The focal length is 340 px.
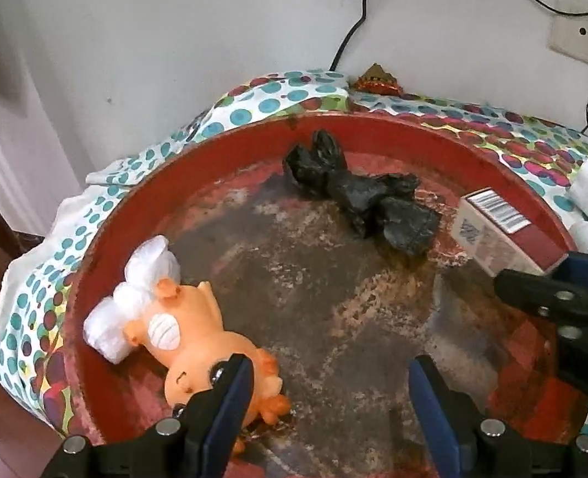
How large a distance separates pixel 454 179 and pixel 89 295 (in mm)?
290

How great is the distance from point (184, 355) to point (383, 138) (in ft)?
0.804

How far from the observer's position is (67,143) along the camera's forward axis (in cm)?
69.0

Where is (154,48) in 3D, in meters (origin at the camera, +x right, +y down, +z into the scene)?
(-0.242, -0.325, 0.473)

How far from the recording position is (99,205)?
1.818 feet

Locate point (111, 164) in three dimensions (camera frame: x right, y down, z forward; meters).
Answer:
(-0.402, -0.168, 0.654)

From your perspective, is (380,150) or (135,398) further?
(380,150)

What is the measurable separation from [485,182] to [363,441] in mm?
213

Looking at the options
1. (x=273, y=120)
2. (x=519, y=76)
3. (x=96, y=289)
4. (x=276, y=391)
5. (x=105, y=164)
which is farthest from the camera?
(x=105, y=164)

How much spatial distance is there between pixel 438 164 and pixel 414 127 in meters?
0.039

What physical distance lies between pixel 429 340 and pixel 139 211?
22.4 centimetres

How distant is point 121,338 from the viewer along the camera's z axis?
15.2 cm

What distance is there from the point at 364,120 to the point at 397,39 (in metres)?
0.196

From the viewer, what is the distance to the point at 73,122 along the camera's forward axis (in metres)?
0.635

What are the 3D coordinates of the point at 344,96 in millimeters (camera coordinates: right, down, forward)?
(56, -169, 371)

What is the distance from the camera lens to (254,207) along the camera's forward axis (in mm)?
267

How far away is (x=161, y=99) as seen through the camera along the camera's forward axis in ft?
1.793

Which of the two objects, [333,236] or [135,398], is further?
[333,236]

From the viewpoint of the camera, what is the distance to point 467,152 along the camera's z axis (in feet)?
0.803

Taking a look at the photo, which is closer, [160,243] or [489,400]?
[489,400]

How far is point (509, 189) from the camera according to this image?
218 mm

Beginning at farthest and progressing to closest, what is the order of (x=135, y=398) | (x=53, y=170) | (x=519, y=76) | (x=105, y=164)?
(x=53, y=170) → (x=105, y=164) → (x=519, y=76) → (x=135, y=398)

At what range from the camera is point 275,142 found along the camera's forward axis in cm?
30.2
